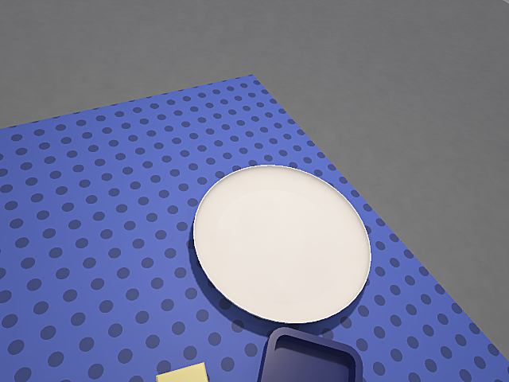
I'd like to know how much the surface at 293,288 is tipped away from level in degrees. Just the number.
0
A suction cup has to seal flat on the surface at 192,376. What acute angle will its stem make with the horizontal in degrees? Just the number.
90
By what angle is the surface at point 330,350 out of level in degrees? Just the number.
85
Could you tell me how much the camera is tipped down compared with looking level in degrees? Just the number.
51
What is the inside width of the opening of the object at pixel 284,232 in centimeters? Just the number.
21.6
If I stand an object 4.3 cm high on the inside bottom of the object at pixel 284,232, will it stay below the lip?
no
